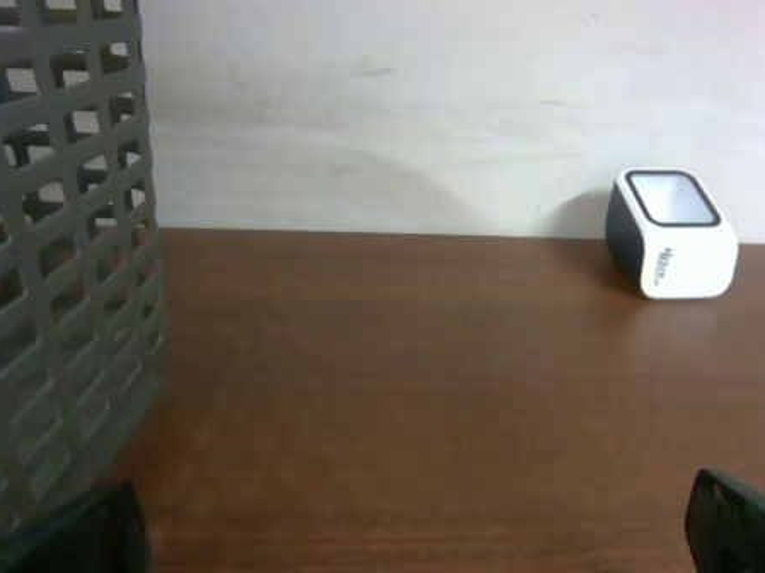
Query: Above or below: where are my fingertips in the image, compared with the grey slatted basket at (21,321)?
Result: In the image, the fingertips are below the grey slatted basket at (21,321).
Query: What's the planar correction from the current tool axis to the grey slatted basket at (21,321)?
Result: Shift 15.5 centimeters left and 2.7 centimeters down.
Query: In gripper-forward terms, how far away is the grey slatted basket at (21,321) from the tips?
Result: That'd be 11.9 centimeters.
